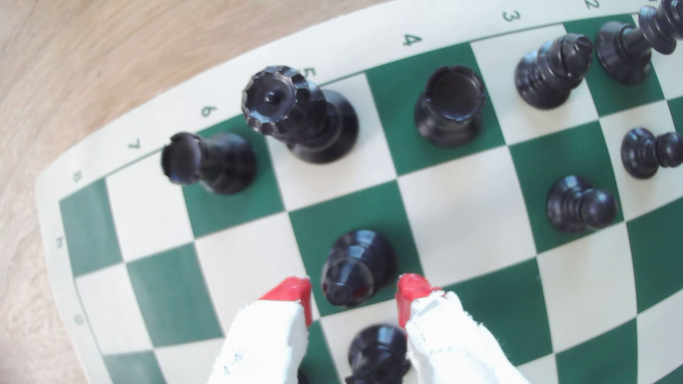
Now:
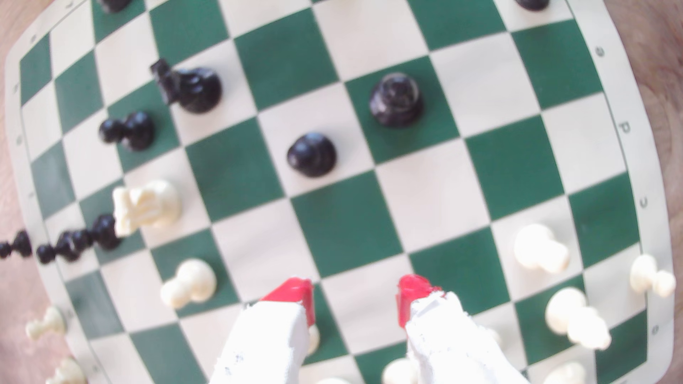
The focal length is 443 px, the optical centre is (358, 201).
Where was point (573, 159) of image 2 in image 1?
out of view
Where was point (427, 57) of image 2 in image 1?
[633, 323]
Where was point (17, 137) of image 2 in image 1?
[73, 313]
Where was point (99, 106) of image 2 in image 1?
[212, 335]
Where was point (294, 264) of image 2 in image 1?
out of view
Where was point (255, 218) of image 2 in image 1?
out of view
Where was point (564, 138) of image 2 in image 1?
out of view
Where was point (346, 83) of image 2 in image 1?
[556, 358]
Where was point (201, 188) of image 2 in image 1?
out of view
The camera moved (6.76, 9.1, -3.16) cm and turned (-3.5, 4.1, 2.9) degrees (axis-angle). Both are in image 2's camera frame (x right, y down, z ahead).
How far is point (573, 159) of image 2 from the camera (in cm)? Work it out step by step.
Same point in image 1: out of view, so can't triangulate
Depth by eye ≈ 16.8 cm
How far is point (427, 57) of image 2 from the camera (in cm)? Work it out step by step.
Same point in image 1: (633, 323)
Lens distortion: too large to triangulate
Depth by eye ≈ 16.7 cm
